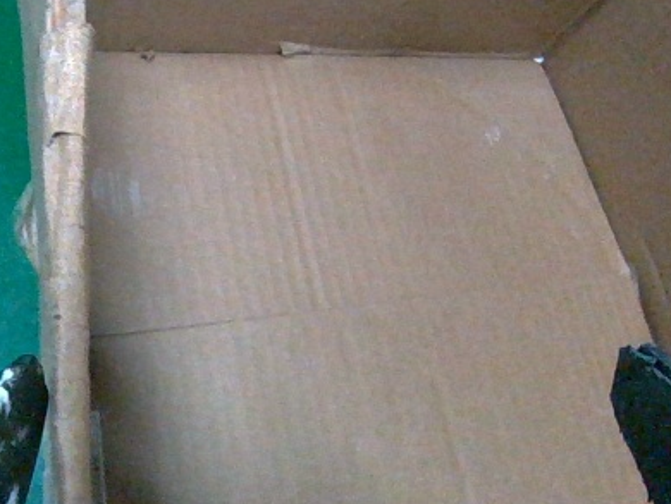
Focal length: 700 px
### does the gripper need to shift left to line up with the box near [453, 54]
no

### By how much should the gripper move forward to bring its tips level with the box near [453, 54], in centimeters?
33

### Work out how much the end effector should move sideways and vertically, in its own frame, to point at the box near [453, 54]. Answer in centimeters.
right by 10; down by 5

